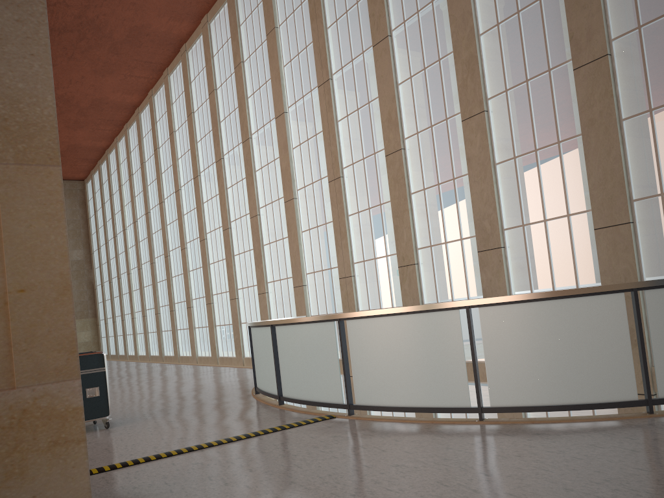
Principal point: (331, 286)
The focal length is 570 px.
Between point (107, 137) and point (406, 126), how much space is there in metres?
35.1

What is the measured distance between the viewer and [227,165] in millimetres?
28335

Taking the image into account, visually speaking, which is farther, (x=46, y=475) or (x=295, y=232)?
(x=295, y=232)

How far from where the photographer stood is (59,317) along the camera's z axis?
5443mm

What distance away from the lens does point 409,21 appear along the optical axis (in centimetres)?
1683

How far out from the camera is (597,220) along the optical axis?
482 inches

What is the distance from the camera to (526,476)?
18.5 feet

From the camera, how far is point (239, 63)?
26.1 m

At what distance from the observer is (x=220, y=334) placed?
3056cm

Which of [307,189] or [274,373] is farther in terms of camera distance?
[307,189]

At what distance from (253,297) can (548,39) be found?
17439 mm

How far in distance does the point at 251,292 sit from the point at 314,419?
17727mm

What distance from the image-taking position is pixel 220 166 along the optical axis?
28712 mm

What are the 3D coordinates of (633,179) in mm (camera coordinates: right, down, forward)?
(6136, -2187, 11690)

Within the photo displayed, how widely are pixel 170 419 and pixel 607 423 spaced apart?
8155 millimetres

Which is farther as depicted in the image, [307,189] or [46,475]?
[307,189]

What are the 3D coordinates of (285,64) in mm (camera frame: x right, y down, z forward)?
(-1854, -8881, 22944)

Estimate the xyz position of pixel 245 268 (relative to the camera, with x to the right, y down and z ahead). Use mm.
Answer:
(-4138, -853, 27427)

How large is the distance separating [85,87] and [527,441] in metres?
36.7

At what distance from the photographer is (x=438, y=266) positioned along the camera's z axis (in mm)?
16554

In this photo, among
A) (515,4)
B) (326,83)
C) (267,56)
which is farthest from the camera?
(267,56)

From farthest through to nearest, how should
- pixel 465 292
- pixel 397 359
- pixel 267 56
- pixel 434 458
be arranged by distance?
pixel 267 56 > pixel 465 292 > pixel 397 359 > pixel 434 458

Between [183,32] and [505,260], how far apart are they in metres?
23.8
